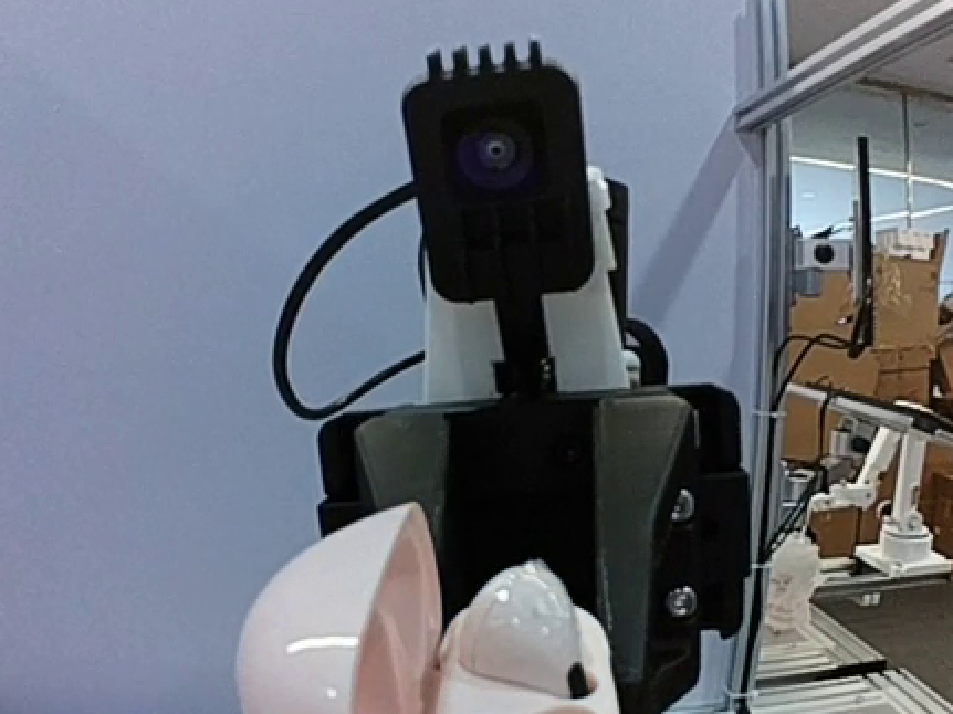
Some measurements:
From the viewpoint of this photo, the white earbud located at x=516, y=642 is 3in away.
